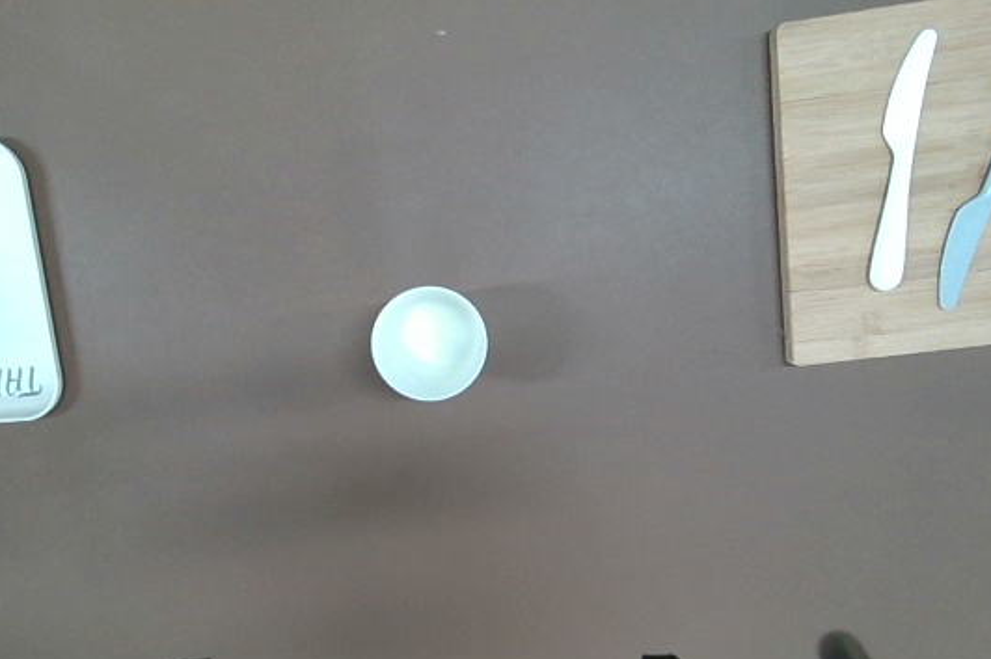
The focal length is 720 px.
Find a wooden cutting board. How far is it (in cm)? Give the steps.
Pixel: (837, 62)
Edges: (918, 4), (934, 349)
Size in the image = √((934 - 918)² + (349 - 4)²) = 345 px
True size ≈ 23.7 cm
Distance = focal length · true size / size in the image = 720 · 23.7 / 345 = 49.5 cm
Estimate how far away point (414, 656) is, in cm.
60.9
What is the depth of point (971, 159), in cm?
49.7
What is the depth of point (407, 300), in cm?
48.1
